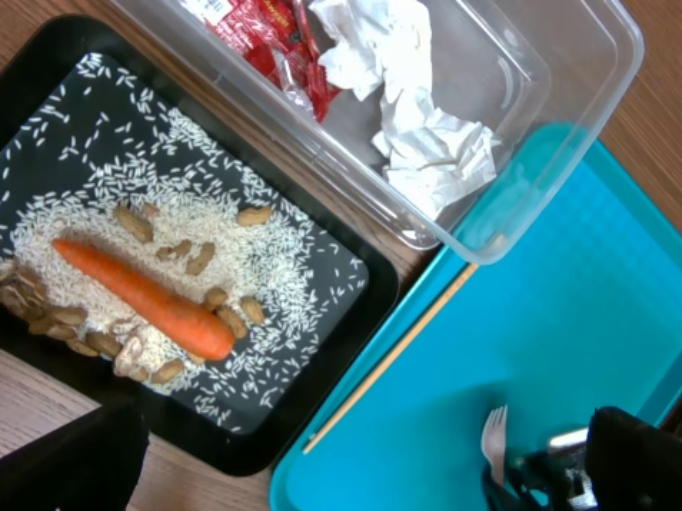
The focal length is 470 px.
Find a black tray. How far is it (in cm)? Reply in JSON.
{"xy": [72, 36], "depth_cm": 28.1}
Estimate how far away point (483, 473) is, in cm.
42.0
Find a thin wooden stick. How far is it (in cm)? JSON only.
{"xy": [332, 422], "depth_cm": 37.2}
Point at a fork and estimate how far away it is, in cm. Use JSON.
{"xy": [495, 428], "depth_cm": 41.3}
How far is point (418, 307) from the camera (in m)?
0.382
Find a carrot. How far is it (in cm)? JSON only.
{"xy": [189, 324], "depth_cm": 30.7}
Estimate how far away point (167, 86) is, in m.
0.308
